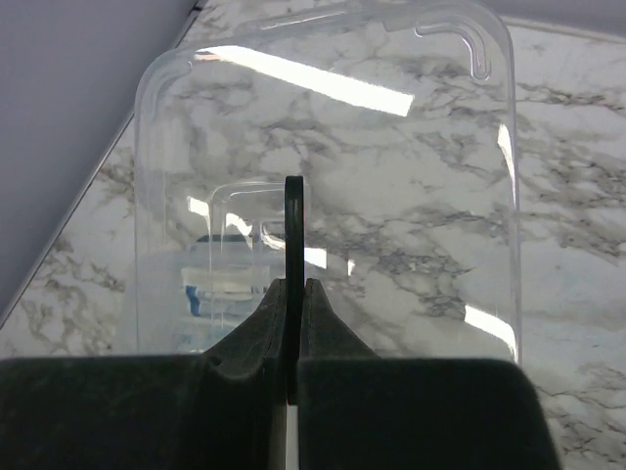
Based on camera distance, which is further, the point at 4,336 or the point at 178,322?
the point at 4,336

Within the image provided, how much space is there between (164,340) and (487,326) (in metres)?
0.351

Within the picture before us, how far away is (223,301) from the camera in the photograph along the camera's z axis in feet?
1.414

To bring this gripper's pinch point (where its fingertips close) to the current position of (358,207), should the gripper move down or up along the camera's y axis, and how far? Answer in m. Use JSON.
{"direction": "up", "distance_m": 0.052}

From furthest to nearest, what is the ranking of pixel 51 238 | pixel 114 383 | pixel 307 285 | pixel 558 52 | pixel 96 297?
1. pixel 51 238
2. pixel 96 297
3. pixel 558 52
4. pixel 307 285
5. pixel 114 383

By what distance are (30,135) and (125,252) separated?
0.207 m

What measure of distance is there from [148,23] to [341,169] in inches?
16.28

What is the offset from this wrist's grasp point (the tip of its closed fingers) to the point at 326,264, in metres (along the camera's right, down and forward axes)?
(0.017, 0.010, 0.265)

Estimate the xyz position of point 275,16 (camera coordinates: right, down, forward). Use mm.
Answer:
(-58, -317, 548)

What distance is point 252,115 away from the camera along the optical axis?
0.500 metres

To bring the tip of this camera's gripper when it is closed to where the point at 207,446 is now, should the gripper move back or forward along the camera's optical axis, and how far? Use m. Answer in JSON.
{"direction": "back", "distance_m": 0.108}

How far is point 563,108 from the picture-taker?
0.391 metres

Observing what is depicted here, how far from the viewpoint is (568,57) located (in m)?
0.406

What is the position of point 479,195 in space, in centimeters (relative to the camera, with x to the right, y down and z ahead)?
(16.7, -4.2, 39.0)

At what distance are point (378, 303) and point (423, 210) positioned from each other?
0.354ft

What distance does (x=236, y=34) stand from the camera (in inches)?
21.49

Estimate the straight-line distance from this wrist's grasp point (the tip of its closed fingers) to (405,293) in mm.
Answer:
254

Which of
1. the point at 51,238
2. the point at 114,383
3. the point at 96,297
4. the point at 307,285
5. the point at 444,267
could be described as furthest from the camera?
the point at 51,238

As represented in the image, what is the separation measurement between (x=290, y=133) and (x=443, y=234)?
0.740 ft

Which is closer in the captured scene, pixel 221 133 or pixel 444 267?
pixel 444 267

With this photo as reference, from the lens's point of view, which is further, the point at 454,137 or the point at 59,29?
the point at 59,29

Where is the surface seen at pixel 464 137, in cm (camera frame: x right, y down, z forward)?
(16.1, -10.8, 41.4)

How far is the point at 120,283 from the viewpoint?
0.485 m

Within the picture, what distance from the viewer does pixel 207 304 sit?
17.27 inches

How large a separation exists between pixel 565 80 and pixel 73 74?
2.022 ft

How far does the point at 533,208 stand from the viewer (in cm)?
37.1

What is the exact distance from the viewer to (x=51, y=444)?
30 millimetres
